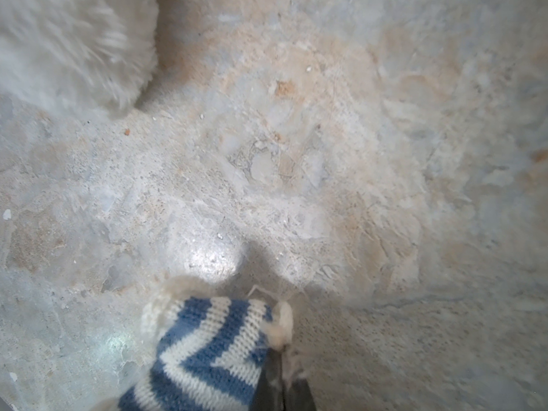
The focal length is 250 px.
The z-distance from the camera to the shirt located at (200, 355) is 0.090 meters.
The spot at (97, 22) lies at roughly 0.087 meters from the camera.
Straight-line distance, the shirt located at (200, 355) to the spot at (34, 386): 0.177 meters.
